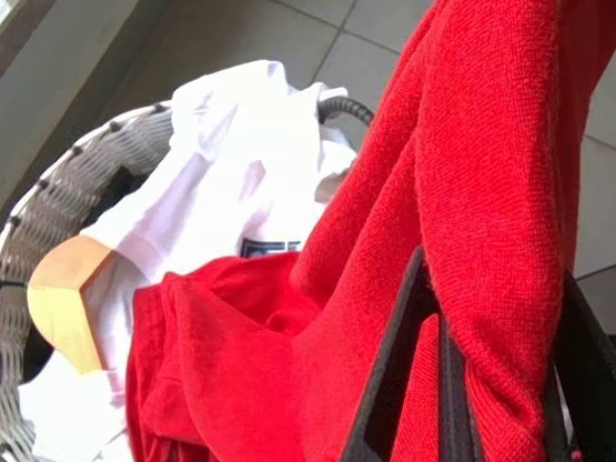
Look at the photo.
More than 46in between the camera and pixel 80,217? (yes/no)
No

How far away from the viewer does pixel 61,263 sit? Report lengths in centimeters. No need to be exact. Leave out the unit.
64

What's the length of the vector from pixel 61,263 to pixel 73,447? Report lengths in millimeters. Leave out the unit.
151

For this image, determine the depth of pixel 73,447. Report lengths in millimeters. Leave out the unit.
597

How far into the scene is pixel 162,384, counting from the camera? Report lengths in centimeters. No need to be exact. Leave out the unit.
58

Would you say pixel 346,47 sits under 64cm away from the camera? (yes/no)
No

